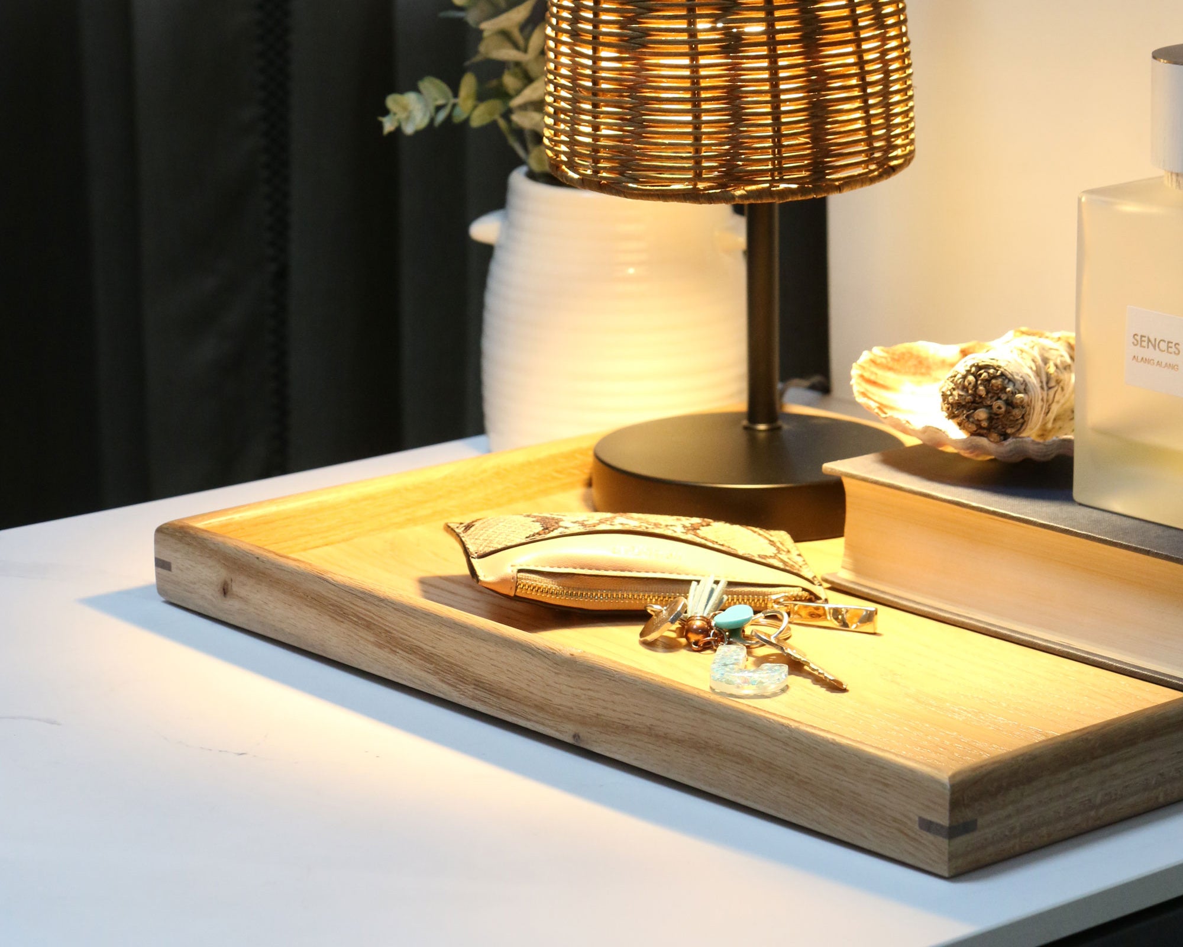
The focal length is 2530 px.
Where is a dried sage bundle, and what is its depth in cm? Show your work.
Position in the image: (1014, 387)
Endpoints: (943, 409), (1073, 368)
Size in the image = sqrt((1073 - 943)^2 + (409 - 368)^2) = 136 px
Actual size: about 4.8 cm
Distance from the camera = focal length * actual size / size in the image = 2530 * 4.8 / 136 = 89.3 cm
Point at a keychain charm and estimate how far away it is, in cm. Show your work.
Position in the image: (746, 637)
Endpoints: (642, 627), (874, 632)
Size in the image = sqrt((874 - 642)^2 + (632 - 627)^2) = 232 px
Actual size: about 7.9 cm
Distance from the camera = focal length * actual size / size in the image = 2530 * 7.9 / 232 = 86.2 cm
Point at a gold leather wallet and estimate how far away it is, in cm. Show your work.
Position in the image: (632, 559)
Endpoints: (465, 551), (820, 580)
Size in the image = sqrt((820 - 465)^2 + (580 - 551)^2) = 356 px
Actual size: about 12.4 cm
Distance from the camera = focal length * actual size / size in the image = 2530 * 12.4 / 356 = 88.1 cm
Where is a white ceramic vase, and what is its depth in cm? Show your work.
Position in the image: (605, 312)
Endpoints: (482, 341), (743, 279)
Size in the image = sqrt((743 - 482)^2 + (341 - 279)^2) = 268 px
Actual size: about 11.9 cm
Distance from the camera = focal length * actual size / size in the image = 2530 * 11.9 / 268 = 112.3 cm
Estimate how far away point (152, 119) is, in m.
1.334
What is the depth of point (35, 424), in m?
1.353
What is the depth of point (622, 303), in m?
1.114
